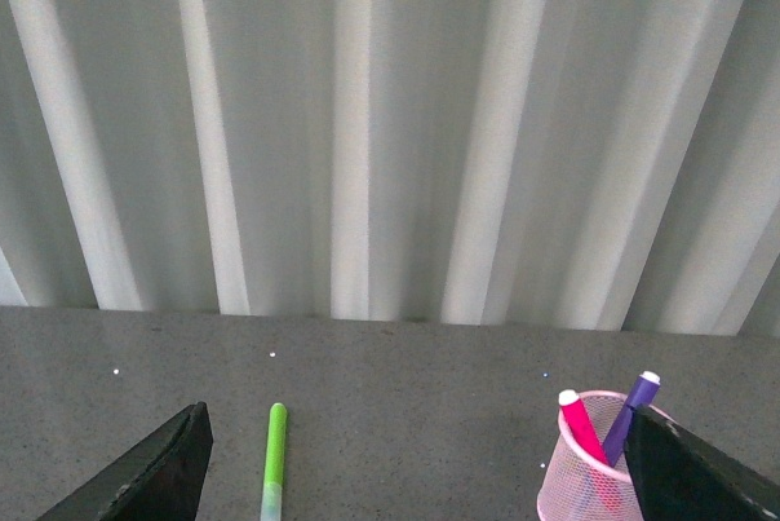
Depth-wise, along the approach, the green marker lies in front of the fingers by 0.23 meters.
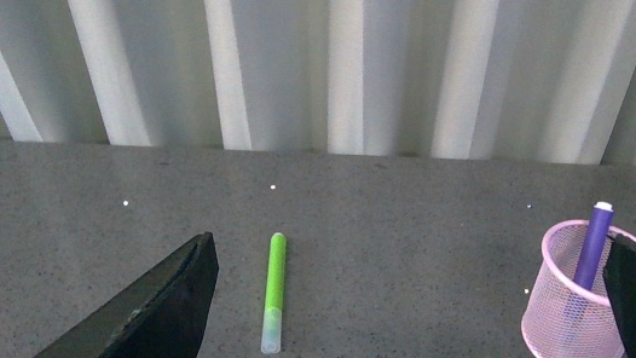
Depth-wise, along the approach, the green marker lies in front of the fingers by 0.25 meters.
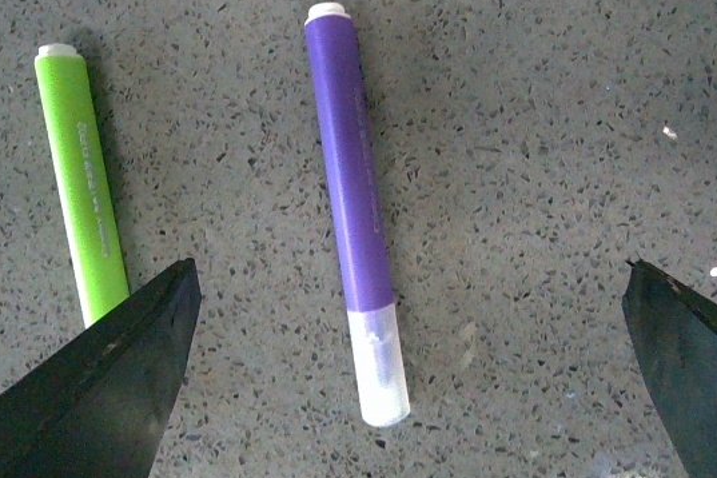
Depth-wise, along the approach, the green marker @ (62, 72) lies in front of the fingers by 0.09 meters.
